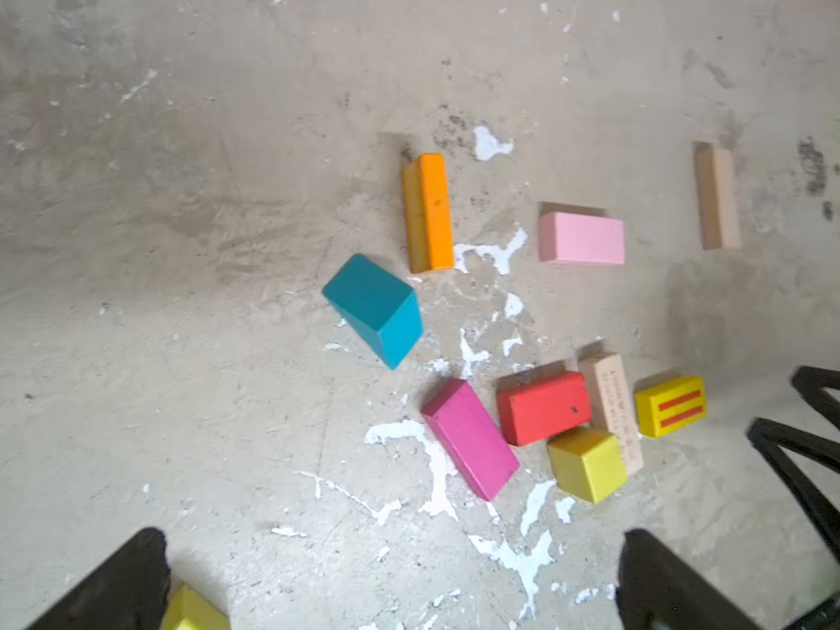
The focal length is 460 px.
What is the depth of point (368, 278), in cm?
24.2
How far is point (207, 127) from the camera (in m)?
0.227
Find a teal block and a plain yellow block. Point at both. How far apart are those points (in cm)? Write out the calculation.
Teal block: at (366, 293), depth: about 23.8 cm
Plain yellow block: at (589, 466), depth: about 27.0 cm
Offset across the image: about 16.1 cm
Depth offset = 27.0 - 23.8 = 3.2 cm
Distance = sqrt(offset across the image^2 + depth offset^2) = sqrt(16.1^2 + 3.2^2) = 16.4 cm
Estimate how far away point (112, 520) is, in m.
0.200
